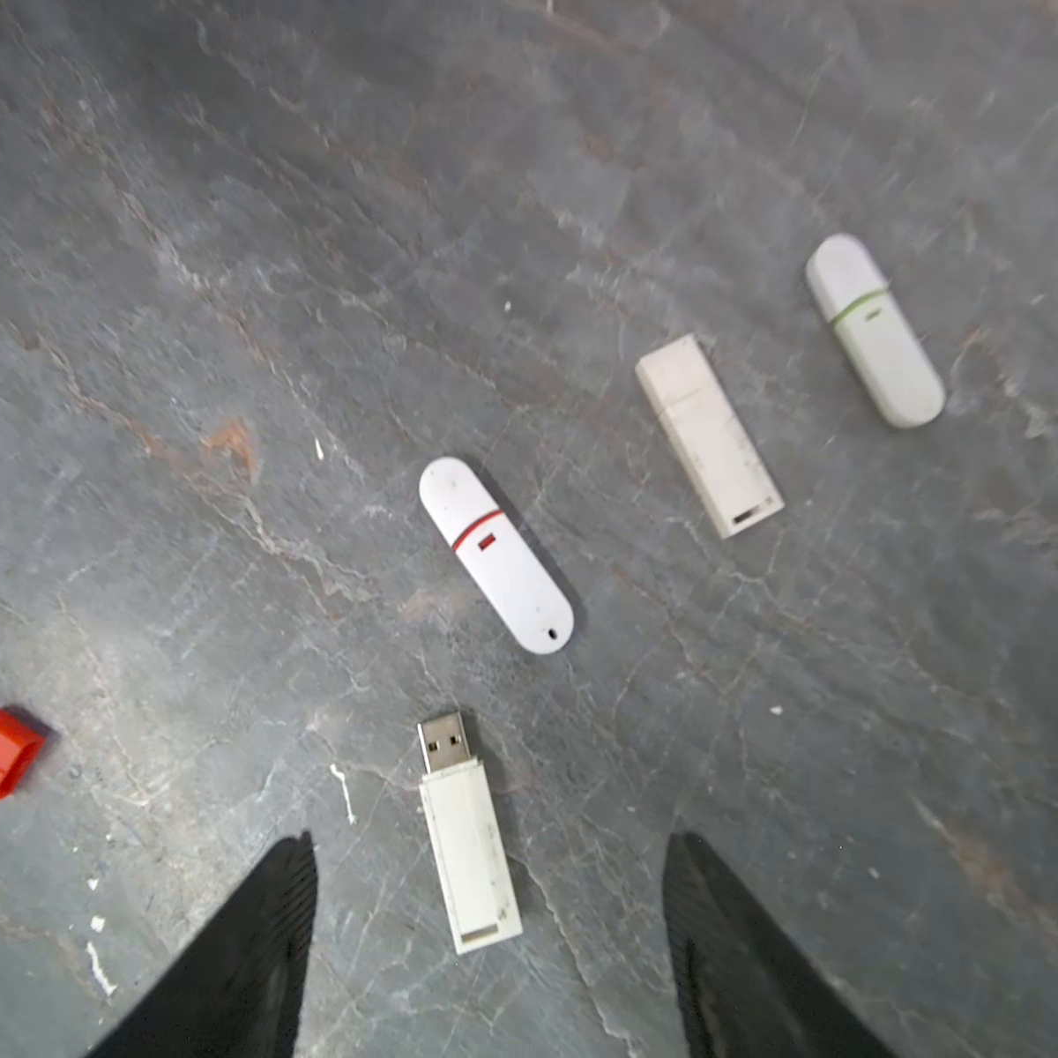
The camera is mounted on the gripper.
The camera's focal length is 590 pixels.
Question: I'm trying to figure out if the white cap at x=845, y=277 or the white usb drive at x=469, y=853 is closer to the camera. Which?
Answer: the white usb drive

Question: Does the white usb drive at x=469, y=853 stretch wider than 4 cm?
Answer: no

